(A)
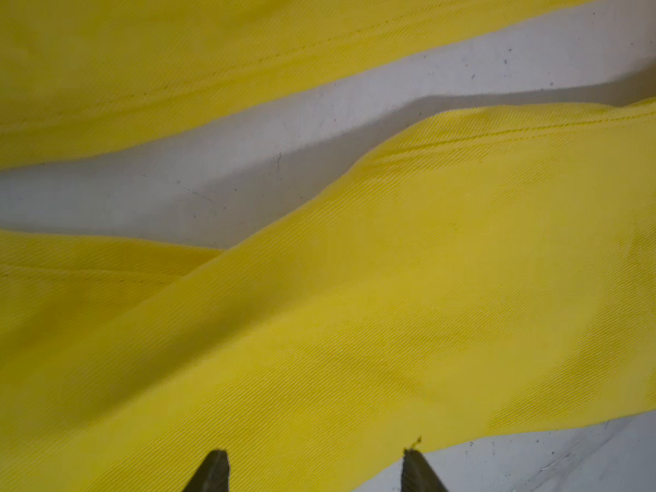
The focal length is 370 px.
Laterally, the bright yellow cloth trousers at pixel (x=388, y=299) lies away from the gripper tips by 0.042 m right.
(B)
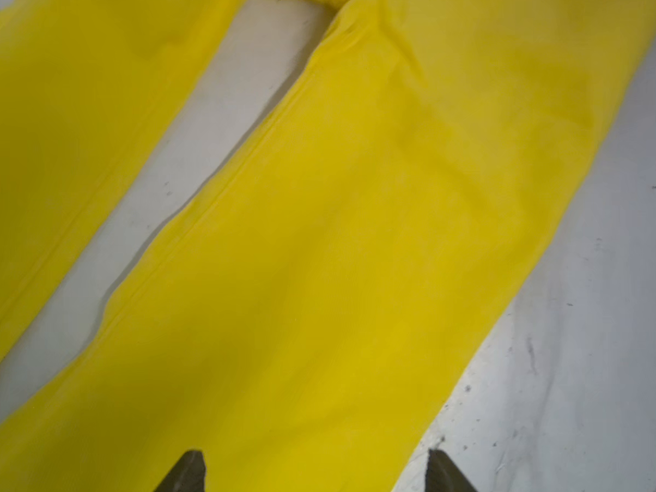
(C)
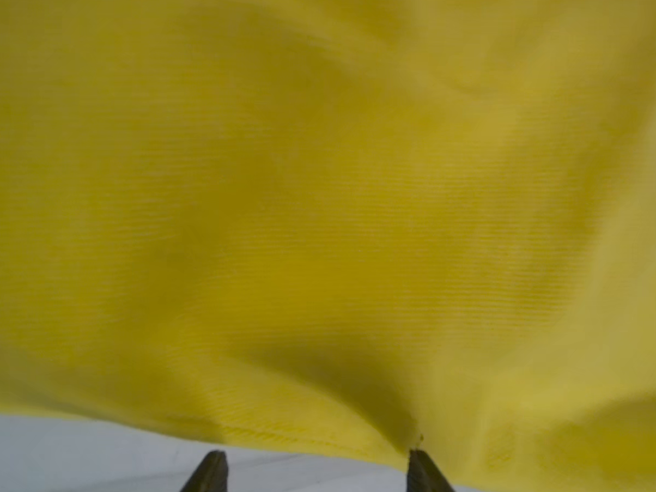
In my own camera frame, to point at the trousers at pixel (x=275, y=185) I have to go up.
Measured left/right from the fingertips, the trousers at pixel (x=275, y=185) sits 0.004 m left.
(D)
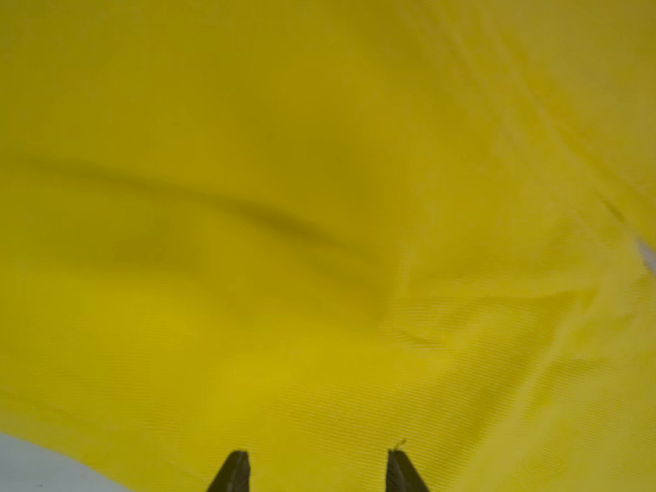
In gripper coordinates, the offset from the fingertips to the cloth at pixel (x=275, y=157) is 0.005 m left, 0.062 m up and 0.057 m forward.
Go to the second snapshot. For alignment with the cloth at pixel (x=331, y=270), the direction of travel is right.
